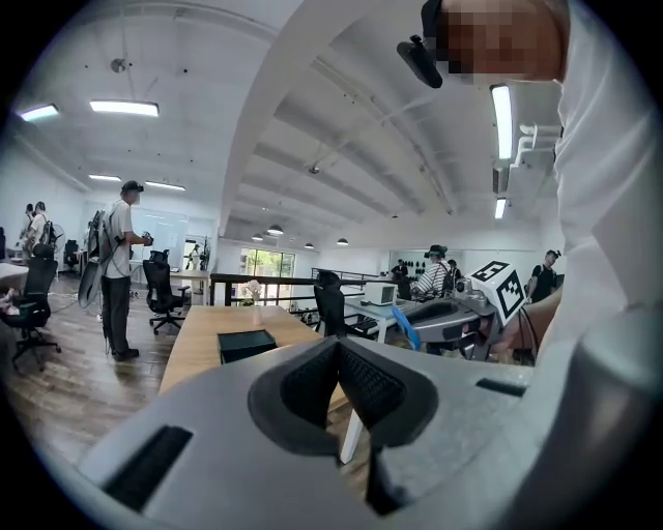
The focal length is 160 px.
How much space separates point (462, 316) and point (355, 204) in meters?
6.02

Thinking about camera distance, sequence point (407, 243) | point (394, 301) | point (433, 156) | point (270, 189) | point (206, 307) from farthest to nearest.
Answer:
1. point (407, 243)
2. point (270, 189)
3. point (433, 156)
4. point (394, 301)
5. point (206, 307)

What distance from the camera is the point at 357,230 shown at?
7.01 m

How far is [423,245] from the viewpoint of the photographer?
5448 millimetres

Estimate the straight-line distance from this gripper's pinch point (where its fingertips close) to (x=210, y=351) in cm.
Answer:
79.0

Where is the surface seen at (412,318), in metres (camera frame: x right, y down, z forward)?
(0.125, 0.089, 0.225)

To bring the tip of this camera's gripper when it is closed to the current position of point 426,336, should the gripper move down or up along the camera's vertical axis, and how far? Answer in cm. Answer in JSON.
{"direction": "down", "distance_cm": 4.6}

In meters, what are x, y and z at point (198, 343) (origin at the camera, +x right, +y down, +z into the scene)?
(-0.656, 0.392, 0.566)

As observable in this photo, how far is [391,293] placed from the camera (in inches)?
79.02

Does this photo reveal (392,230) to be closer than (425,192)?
No

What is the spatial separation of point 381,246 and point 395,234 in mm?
759

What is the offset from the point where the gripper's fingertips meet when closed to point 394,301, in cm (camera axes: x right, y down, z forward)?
(83.9, 49.7, 196.6)

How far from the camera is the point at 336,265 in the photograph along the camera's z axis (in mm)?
6495

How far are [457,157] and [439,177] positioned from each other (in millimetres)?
697

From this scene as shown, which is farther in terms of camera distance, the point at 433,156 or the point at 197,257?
the point at 197,257

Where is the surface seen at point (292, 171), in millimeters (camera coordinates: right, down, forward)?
(-1135, -2532, 3890)

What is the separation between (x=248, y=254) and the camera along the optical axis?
5.82 meters

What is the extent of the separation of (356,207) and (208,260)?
5.43 metres

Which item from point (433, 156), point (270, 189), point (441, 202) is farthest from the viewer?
point (270, 189)

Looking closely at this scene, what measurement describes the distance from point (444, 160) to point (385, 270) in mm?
4406

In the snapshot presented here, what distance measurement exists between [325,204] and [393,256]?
3.47 metres

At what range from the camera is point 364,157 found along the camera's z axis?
3146 millimetres

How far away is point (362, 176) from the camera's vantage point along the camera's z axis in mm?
4030

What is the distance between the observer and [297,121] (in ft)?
6.86

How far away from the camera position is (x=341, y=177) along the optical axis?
13.863 feet

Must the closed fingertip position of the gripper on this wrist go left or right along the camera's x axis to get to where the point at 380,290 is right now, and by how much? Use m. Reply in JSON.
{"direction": "right", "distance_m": 0.562}

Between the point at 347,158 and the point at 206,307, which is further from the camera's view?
the point at 347,158
